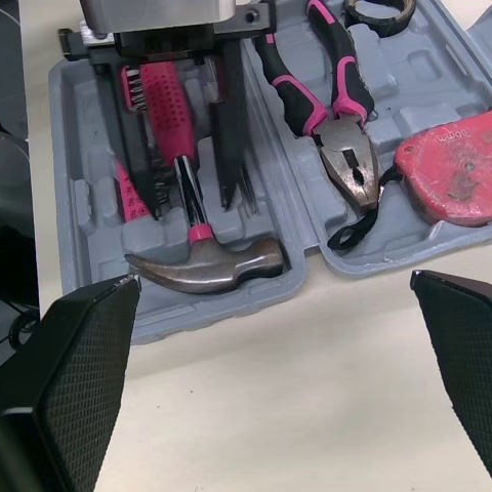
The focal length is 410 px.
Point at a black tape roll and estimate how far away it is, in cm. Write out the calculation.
Position in the image: (390, 26)
Edges: (344, 18), (410, 18)
Apparent size = 410 - 344 = 66 px
Physical size ≈ 4.0 cm
Distance from the camera = focal length × physical size / apparent size = 410 × 4.0 / 66 = 24.8 cm
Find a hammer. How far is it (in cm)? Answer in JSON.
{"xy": [213, 269], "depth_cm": 19.6}
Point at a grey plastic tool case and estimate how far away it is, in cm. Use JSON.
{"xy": [435, 74], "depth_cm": 23.2}
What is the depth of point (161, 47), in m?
0.161
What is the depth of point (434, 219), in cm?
19.3
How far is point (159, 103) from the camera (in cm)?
23.1
